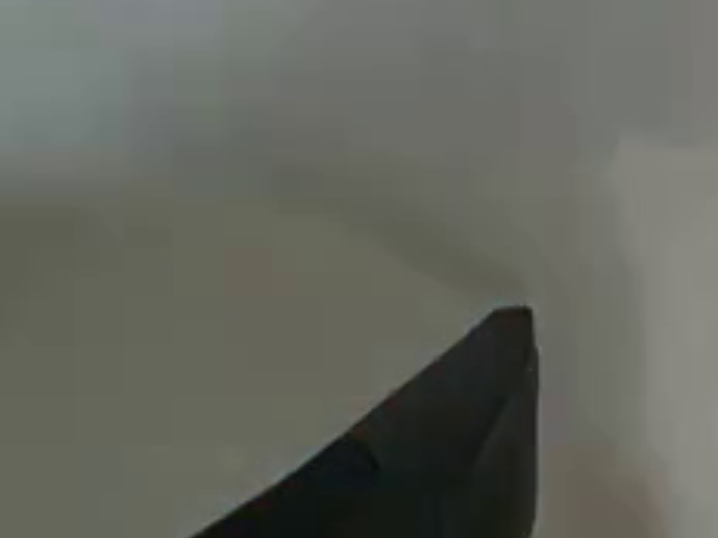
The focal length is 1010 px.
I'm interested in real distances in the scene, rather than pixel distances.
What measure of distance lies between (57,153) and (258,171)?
0.037 m

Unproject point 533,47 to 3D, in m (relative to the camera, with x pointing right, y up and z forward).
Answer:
(0.031, 0.039, 0.174)

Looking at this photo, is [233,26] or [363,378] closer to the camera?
[233,26]

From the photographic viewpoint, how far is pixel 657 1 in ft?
0.543

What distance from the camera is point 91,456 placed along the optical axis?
8.85 inches

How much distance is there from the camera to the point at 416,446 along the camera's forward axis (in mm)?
73

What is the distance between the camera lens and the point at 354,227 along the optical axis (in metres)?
0.194

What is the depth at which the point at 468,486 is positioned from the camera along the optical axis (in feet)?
0.223

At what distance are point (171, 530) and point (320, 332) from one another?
0.057 meters

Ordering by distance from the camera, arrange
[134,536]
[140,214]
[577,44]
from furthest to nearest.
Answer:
[134,536]
[140,214]
[577,44]

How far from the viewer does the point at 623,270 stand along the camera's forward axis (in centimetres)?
18.6

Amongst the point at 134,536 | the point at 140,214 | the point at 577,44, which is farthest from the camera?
the point at 134,536

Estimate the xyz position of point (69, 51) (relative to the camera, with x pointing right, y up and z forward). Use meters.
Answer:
(-0.051, 0.040, 0.192)

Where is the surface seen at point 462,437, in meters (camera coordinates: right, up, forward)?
(0.008, -0.012, 0.073)

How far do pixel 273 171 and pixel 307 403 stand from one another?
0.048m

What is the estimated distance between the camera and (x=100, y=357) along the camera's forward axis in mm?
215

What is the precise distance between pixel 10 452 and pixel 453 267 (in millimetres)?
101

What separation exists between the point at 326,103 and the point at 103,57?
0.133 ft

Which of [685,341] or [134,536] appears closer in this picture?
[685,341]

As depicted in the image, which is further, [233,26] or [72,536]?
[72,536]

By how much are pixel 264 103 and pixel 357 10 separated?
2.4cm

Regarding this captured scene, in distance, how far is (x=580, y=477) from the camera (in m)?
0.205

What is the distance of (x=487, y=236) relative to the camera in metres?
0.189
